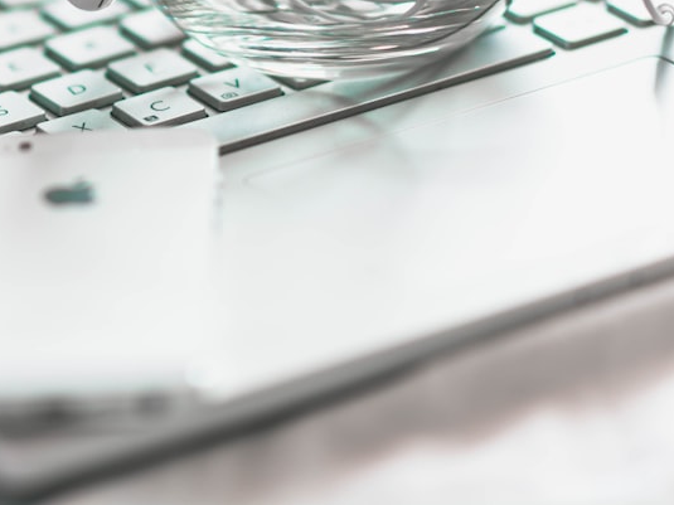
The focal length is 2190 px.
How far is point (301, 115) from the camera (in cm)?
56.3
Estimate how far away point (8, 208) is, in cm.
51.1
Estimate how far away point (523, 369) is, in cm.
50.1
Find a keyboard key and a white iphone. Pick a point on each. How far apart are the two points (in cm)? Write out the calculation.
Keyboard key: at (371, 92), depth ≈ 57.2 cm
White iphone: at (62, 272), depth ≈ 48.2 cm
Offset in the image plane ≈ 9.0 cm
Depth offset = 57.2 - 48.2 = 9.0 cm
Distance = sqrt(offset in the image plane^2 + depth offset^2) = sqrt(9.0^2 + 9.0^2) = 12.7 cm
